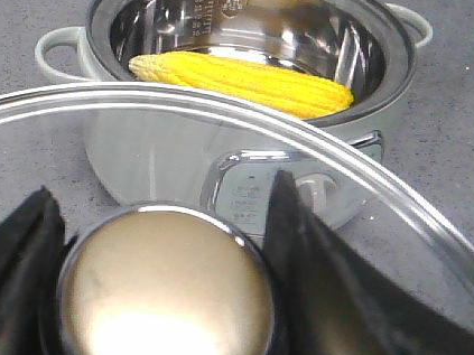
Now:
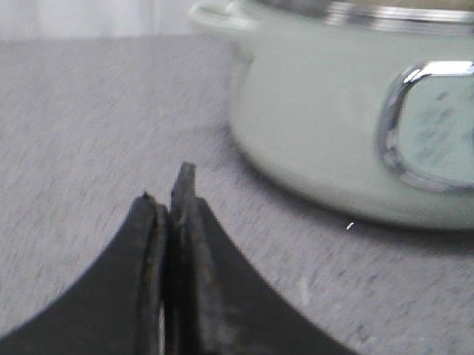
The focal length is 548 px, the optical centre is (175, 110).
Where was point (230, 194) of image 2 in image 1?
[84, 215]
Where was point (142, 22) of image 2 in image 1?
out of view
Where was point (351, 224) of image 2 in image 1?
hidden
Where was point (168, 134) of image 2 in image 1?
[27, 135]
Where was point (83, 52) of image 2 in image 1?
out of view
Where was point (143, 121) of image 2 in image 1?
hidden
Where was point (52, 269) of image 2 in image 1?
out of view
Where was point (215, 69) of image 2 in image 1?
hidden
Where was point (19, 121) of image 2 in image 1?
out of view
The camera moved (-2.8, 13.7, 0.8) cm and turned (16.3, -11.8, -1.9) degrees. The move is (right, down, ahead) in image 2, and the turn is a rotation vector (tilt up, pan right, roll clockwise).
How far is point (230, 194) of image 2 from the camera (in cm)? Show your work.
In image 1: (84, 215)
Lens distortion: small
Corrected for the turn = (84, 215) rotated by (-16.3, 11.8, 1.9) degrees = (189, 387)
Shift in y = 387 - 194 = 193 px
Pixels from centre = 387 - 110 = 277 px
Depth = (focal length * move down - pixels from centre * move ahead) / shift = (548 * 13.7 - 277 * 0.8) / 193 = (7507.6 - 221.6) / 193 = 7286 / 193 = 37.8 cm
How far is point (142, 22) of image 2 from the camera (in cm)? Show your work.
In image 1: out of view, so can't triangulate
Depth by eye: about 77.5 cm
